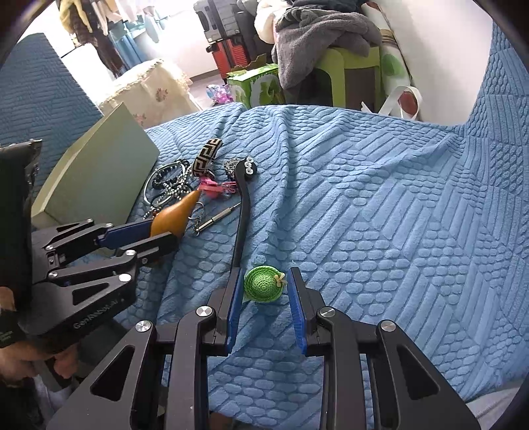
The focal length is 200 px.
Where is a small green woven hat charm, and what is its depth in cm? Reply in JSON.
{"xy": [263, 284], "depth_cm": 12.0}
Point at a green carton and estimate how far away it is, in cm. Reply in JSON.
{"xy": [257, 85], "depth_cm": 58.3}
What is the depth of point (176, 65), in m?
0.58
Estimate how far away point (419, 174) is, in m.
0.16
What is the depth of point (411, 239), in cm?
13.6
